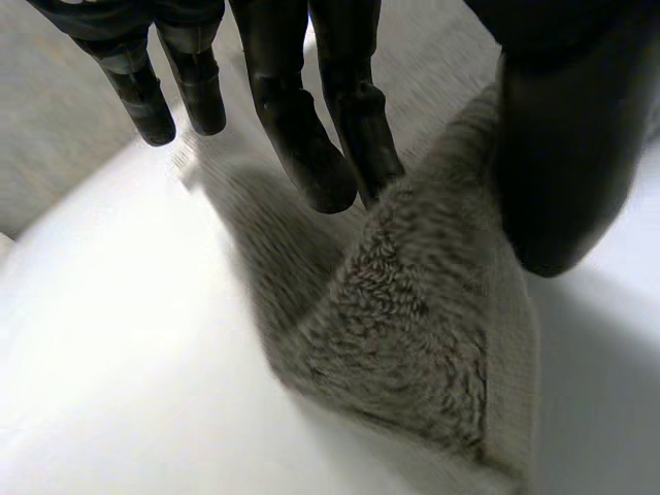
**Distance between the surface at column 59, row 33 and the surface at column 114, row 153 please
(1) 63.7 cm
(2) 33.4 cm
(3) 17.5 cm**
(3) 17.5 cm

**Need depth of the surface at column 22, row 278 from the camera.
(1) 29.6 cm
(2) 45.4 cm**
(2) 45.4 cm

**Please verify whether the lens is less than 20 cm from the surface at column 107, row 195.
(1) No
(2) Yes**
(1) No

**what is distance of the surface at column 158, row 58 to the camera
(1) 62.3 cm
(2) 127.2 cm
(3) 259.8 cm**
(1) 62.3 cm

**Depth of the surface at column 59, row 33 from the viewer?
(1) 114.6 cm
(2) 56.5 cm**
(2) 56.5 cm

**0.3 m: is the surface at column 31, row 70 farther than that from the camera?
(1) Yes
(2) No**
(1) Yes

